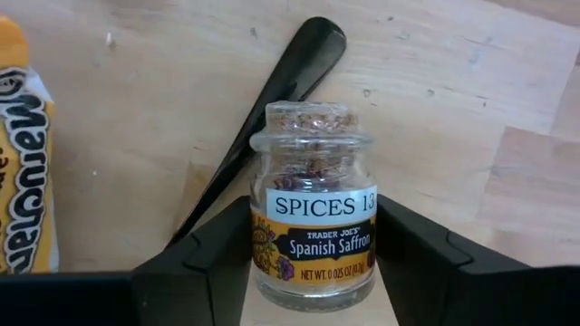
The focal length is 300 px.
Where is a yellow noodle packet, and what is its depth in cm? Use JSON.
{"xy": [29, 249], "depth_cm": 8.6}
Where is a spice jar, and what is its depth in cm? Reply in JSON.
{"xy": [313, 182], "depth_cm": 7.7}
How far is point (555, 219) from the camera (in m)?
0.13
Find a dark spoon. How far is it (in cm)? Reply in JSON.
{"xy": [317, 46], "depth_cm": 10.9}
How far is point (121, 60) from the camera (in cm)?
10.7
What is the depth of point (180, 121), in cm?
11.2
